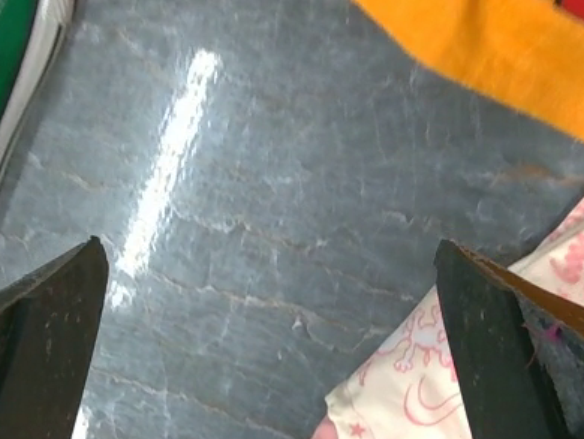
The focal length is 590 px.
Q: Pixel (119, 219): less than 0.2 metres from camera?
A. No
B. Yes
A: A. No
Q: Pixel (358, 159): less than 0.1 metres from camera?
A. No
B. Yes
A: A. No
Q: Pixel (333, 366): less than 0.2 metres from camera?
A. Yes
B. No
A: B. No
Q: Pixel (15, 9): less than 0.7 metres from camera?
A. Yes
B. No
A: A. Yes
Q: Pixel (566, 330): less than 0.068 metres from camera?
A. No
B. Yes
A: A. No
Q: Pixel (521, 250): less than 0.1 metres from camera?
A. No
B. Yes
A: A. No
